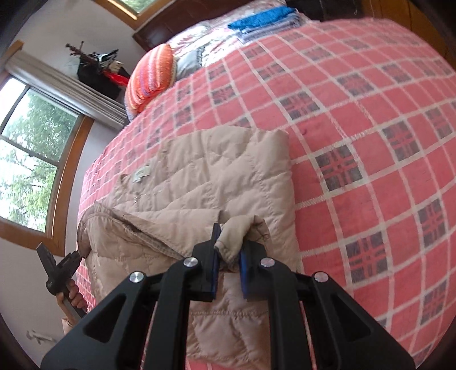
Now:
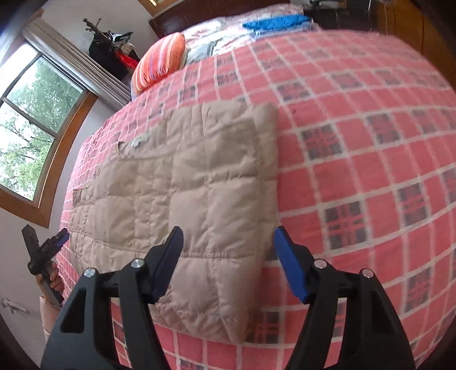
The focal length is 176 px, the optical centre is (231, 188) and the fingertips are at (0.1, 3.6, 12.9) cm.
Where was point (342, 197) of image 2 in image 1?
[364, 230]
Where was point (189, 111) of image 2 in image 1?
[189, 141]
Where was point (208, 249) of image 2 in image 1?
[229, 309]
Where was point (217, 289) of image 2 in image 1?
[244, 340]
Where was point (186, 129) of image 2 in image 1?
[189, 163]
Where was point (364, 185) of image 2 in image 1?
[385, 213]
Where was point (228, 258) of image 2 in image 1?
[250, 316]
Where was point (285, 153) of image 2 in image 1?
[302, 186]
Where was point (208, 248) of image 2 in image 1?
[229, 308]
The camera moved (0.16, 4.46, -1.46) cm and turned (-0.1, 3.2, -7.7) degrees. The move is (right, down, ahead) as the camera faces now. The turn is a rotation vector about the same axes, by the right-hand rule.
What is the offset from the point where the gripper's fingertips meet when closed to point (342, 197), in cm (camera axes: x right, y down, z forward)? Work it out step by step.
Match in image 1: (364, 230)
Lens distortion: too large to triangulate
Depth: about 14.5 cm
Right of the camera: about 10.6 cm
Down from the camera: about 0.9 cm
From the fingertips = (right, down, depth) - fingertips = (10.6, 0.9, 14.5) - (0.1, 3.6, 12.9) = (10.5, -2.7, 1.6) cm
Between the fingers? no
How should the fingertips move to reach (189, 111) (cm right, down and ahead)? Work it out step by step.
Match in image 1: (189, 141)
Lens distortion: too large to triangulate
Depth: about 25.2 cm
Right of the camera: about -6.6 cm
Down from the camera: about -12.2 cm
From the fingertips = (right, down, depth) - fingertips = (-6.6, -12.2, 25.2) - (0.1, 3.6, 12.9) = (-6.7, -15.8, 12.3) cm
Between the fingers? no
